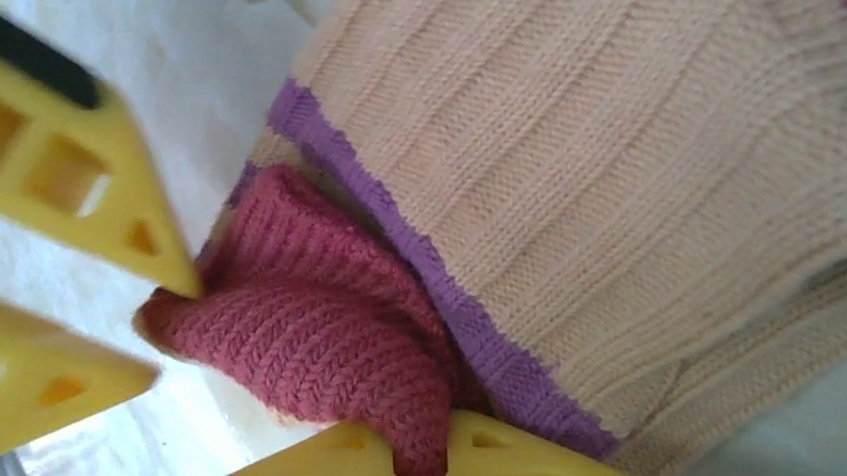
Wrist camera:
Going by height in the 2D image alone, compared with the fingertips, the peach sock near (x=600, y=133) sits higher.
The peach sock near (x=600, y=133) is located 5.6 cm from the end effector's fingertips.
